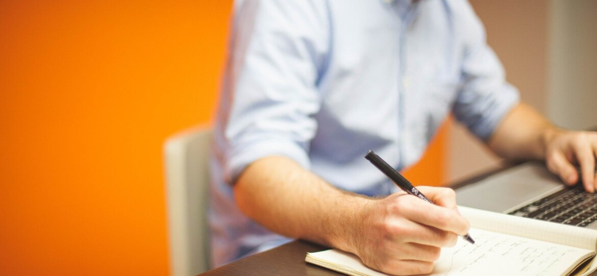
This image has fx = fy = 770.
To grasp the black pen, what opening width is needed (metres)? Approx. 0.009 m.
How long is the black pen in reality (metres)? Approx. 0.135 m.
